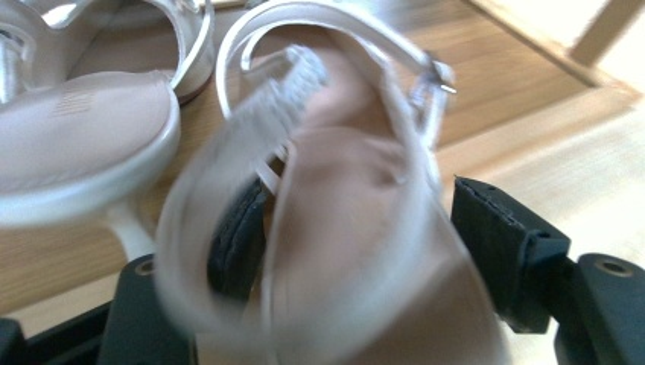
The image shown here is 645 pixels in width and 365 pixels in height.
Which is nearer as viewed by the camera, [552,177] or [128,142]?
[128,142]

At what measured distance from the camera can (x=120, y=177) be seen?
69 millimetres

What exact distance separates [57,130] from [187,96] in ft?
0.37

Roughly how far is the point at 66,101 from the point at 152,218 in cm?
6.2

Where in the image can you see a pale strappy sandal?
(335, 152)

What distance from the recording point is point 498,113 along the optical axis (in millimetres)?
200

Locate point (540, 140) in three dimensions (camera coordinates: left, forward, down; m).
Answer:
(-0.126, 0.187, -0.024)

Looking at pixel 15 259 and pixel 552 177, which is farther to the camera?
pixel 552 177

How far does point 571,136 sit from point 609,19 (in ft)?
0.28

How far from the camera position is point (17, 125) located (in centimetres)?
8.1

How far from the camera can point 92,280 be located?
12.5 cm

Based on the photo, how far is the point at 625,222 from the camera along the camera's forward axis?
163 mm

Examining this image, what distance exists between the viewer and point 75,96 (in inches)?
3.69

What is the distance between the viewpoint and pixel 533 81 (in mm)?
222

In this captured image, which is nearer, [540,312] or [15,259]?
[540,312]

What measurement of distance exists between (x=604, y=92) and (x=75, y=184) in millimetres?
284

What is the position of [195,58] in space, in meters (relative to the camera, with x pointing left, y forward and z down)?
(0.052, 0.137, -0.052)

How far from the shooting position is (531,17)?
28.6 centimetres
